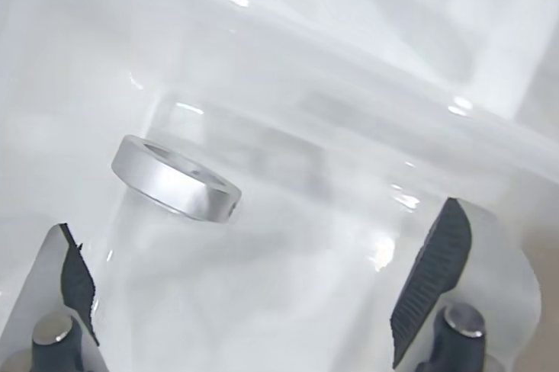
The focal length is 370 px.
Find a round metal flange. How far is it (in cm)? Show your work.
Position in the image: (174, 181)
Opposite edges: (117, 153), (233, 210)
Apparent size = √((233 - 117)² + (210 - 153)²) = 129 px
Actual size ≈ 4.6 cm
Distance = focal length × actual size / apparent size = 370 × 4.6 / 129 = 13.2 cm
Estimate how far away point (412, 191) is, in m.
0.17
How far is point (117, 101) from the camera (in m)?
0.16
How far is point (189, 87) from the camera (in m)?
0.16
